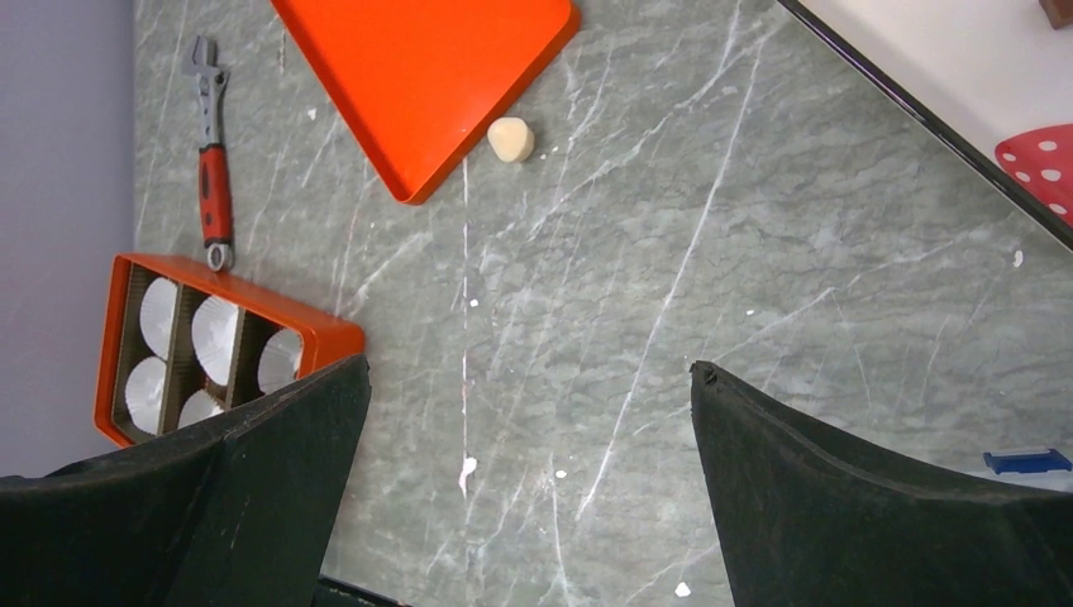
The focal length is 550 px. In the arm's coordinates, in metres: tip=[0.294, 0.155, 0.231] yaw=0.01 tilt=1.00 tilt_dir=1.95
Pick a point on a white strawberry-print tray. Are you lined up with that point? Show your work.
White strawberry-print tray: pixel (973, 53)
Where the gripper would land if it went straight down: (715, 341)
Error right in the picture ~ 0.132 m
Error up in the picture ~ 0.148 m
Picture right, in the arm's axes = (cos(yaw), sin(yaw)) = (cos(0.01), sin(0.01)) = (1.000, 0.010)
Picture up, in the arm's axes = (-sin(yaw), cos(yaw)) = (-0.010, 1.000)
Move = error right * picture right + error up * picture up = 0.132 * (1.000, 0.010) + 0.148 * (-0.010, 1.000) = (0.131, 0.149) m
Goal = tip + move = (0.294, 0.155) + (0.131, 0.149) = (0.425, 0.304) m
Distance to move = sqrt(0.131**2 + 0.149**2) = 0.198 m
Lined up (within 0.02 m)? 0.198 >= 0.02, so no
